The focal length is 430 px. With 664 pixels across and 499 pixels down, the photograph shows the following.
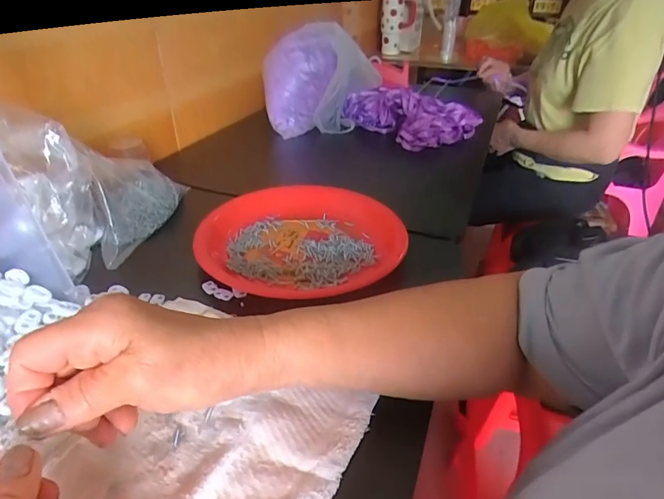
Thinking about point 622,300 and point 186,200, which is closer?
point 622,300

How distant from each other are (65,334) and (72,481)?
113mm

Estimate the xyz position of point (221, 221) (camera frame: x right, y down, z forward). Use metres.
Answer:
(-0.119, -0.030, 0.463)

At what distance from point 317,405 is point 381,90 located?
763mm

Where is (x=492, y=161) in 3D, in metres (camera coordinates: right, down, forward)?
(0.461, -0.252, 1.240)

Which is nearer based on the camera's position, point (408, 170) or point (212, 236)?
point (212, 236)

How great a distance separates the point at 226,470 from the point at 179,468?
31 millimetres

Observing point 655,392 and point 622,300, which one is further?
point 622,300

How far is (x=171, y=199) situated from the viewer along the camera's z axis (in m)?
0.550

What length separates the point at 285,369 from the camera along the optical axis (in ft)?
0.847

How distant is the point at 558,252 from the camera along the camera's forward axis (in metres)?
0.924

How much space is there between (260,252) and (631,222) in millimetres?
1948

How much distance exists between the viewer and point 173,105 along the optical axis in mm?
1238

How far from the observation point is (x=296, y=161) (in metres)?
0.929

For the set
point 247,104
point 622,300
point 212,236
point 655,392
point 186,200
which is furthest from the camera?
point 247,104

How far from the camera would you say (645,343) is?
8.98 inches

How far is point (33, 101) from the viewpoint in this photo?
0.495 m

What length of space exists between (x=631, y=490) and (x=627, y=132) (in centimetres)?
104.1

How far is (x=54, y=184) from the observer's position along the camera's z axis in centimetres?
38.6

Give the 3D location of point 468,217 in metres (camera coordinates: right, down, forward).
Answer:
(0.388, -0.091, 1.222)

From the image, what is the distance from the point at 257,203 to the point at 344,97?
428mm

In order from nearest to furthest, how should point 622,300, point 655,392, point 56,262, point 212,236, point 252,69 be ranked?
1. point 655,392
2. point 622,300
3. point 56,262
4. point 212,236
5. point 252,69

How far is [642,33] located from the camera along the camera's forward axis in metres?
0.951
